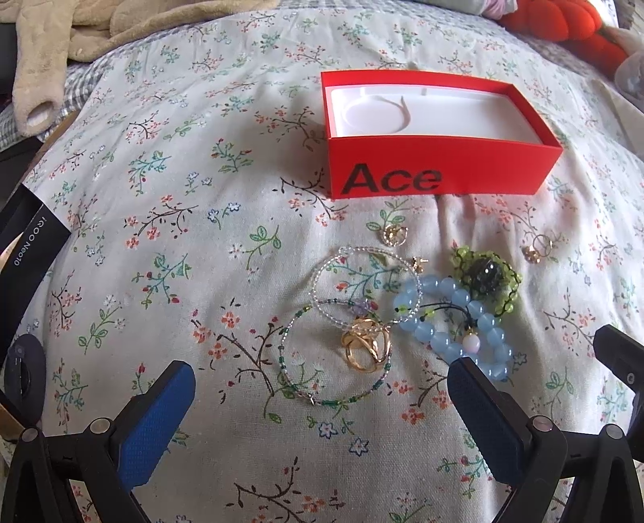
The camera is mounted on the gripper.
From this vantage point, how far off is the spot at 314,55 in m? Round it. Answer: 0.35
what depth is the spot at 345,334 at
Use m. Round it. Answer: 0.16
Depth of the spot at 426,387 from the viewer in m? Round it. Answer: 0.14
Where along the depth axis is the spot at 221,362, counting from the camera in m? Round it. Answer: 0.15
